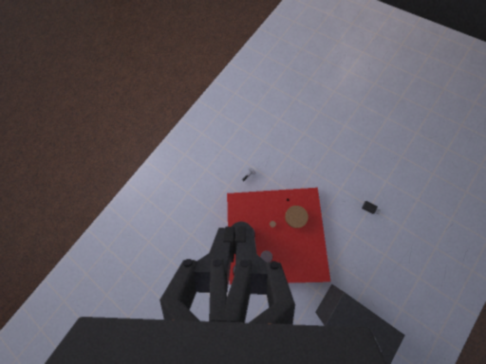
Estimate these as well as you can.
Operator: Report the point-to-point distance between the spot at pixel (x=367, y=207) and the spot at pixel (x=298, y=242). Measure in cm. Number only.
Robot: 12
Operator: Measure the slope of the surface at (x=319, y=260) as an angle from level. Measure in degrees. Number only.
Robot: 0
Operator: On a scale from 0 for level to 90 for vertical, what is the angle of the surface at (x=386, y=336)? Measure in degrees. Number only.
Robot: 0
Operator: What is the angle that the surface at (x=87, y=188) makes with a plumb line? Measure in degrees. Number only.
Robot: 90
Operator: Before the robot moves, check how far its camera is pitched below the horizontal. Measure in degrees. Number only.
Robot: 74
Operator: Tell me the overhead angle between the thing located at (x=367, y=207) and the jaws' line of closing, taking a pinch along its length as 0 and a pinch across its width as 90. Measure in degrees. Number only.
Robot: 29
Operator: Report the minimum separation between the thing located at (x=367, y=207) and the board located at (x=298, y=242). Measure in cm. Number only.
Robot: 7
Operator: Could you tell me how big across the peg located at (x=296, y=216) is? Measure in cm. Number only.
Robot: 3
